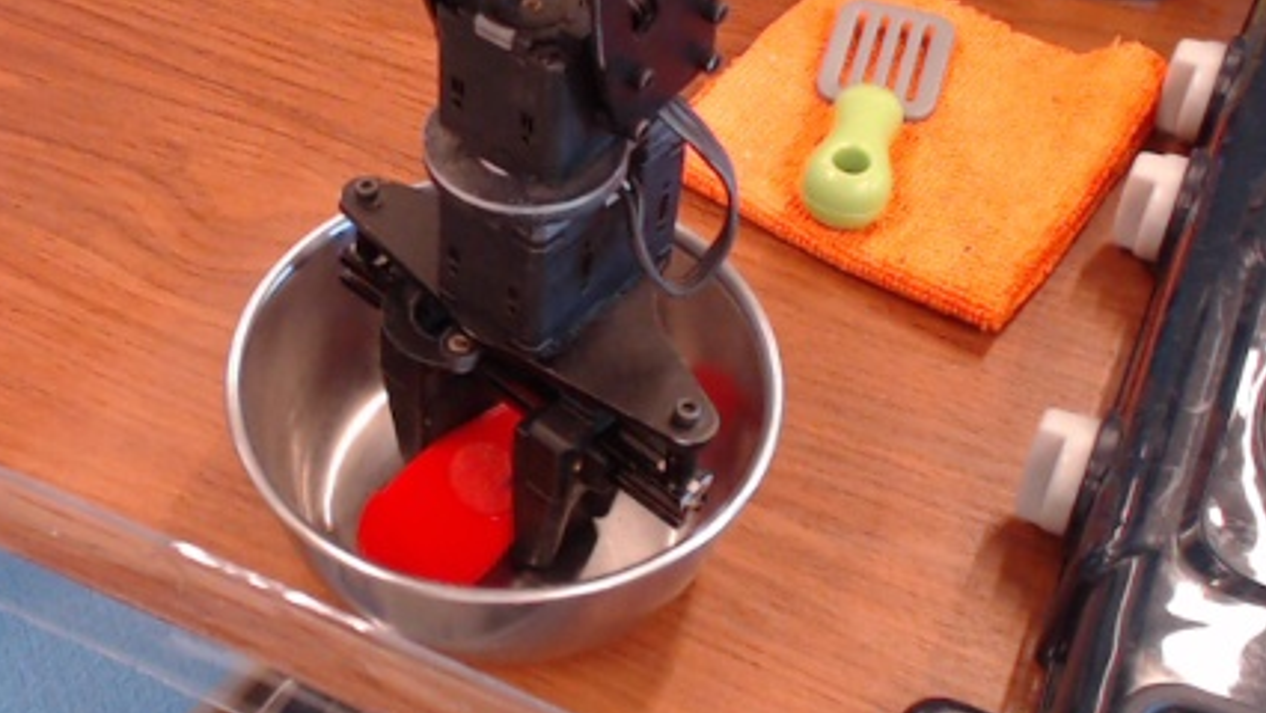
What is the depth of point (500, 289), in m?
0.359
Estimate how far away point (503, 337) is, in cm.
36.7
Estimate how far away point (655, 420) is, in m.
0.356
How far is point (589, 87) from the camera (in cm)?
32.4
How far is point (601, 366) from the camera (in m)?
0.366
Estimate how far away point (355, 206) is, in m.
0.397
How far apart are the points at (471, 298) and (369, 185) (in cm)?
4.7
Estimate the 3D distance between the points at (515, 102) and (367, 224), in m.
0.078
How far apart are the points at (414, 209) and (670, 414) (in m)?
0.077
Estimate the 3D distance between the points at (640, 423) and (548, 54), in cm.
8.3
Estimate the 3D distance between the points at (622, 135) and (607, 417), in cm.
6.3
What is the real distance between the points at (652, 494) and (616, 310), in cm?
3.9
